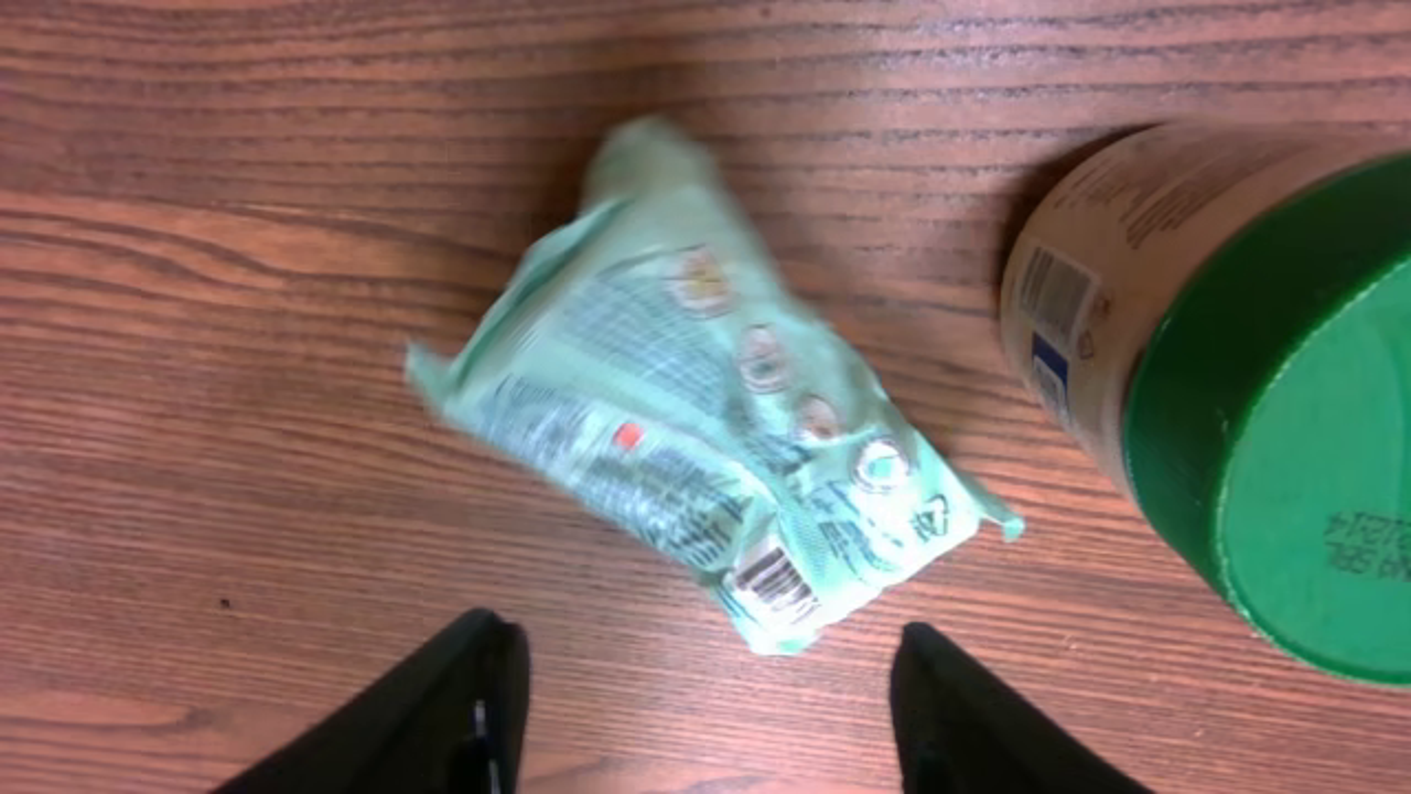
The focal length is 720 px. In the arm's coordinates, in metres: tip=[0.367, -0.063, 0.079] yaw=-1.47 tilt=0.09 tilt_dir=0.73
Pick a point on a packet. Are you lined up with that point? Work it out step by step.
Packet: at (649, 373)
Going straight down, the gripper lands at: (715, 499)
Error right in the picture ≈ -0.013 m
Error up in the picture ≈ 0.023 m
Picture right, in the arm's axes = (cos(yaw), sin(yaw)) = (cos(-1.47), sin(-1.47)) = (0.101, -0.995)
Picture up, in the arm's axes = (-sin(yaw), cos(yaw)) = (0.995, 0.101)
Move = error right · picture right + error up · picture up = -0.013 · (0.101, -0.995) + 0.023 · (0.995, 0.101) = (0.022, 0.015) m
Target = tip + move = (0.367, -0.063) + (0.022, 0.015) = (0.389, -0.048) m
Distance to move = √(0.022² + 0.015²) = 0.027 m
Lined up (within 0.02 m)? 0.027 ≥ 0.02, so no
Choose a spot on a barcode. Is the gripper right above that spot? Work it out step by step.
Barcode: at (1054, 290)
Going straight down, the gripper lands at: (715, 499)
Error right in the picture ≈ 0.060 m
Error up in the picture ≈ 0.037 m
Picture right, in the arm's axes = (cos(yaw), sin(yaw)) = (cos(-1.47), sin(-1.47)) = (0.101, -0.995)
Picture up, in the arm's axes = (-sin(yaw), cos(yaw)) = (0.995, 0.101)
Move = error right · picture right + error up · picture up = 0.060 · (0.101, -0.995) + 0.037 · (0.995, 0.101) = (0.043, -0.056) m
Target = tip + move = (0.367, -0.063) + (0.043, -0.056) = (0.410, -0.119) m
Distance to move = √(0.043² + (-0.056)²) = 0.071 m
Lined up (within 0.02 m)? 0.071 ≥ 0.02, so no
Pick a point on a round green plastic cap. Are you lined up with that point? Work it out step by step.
Round green plastic cap: at (1266, 433)
Going straight down, the gripper lands at: (715, 499)
Error right in the picture ≈ 0.064 m
Error up in the picture ≈ 0.034 m
Picture right, in the arm's axes = (cos(yaw), sin(yaw)) = (cos(-1.47), sin(-1.47)) = (0.101, -0.995)
Picture up, in the arm's axes = (-sin(yaw), cos(yaw)) = (0.995, 0.101)
Move = error right · picture right + error up · picture up = 0.064 · (0.101, -0.995) + 0.034 · (0.995, 0.101) = (0.040, -0.060) m
Target = tip + move = (0.367, -0.063) + (0.040, -0.060) = (0.407, -0.123) m
Distance to move = √(0.040² + (-0.060)²) = 0.072 m
Lined up (within 0.02 m)? 0.072 ≥ 0.02, so no
